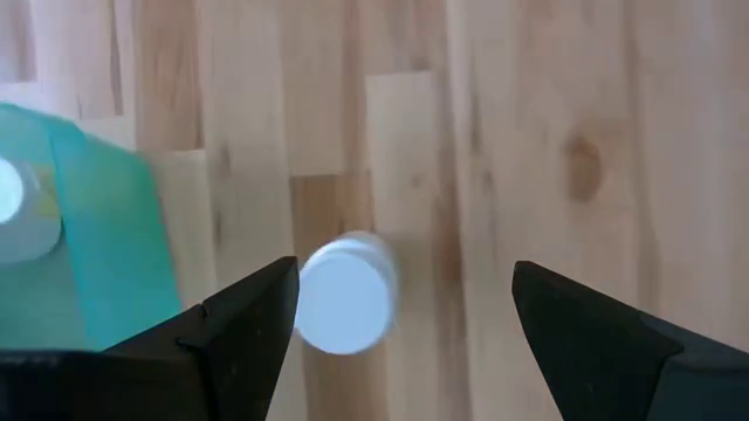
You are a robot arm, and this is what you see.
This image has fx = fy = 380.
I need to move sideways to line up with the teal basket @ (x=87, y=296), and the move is 12.2 centimetres to the left.
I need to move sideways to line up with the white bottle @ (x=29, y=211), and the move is 14.7 centimetres to the left.
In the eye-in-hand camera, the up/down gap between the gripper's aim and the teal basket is 2.4 centimetres down.
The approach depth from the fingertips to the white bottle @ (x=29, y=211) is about 4.2 centimetres.
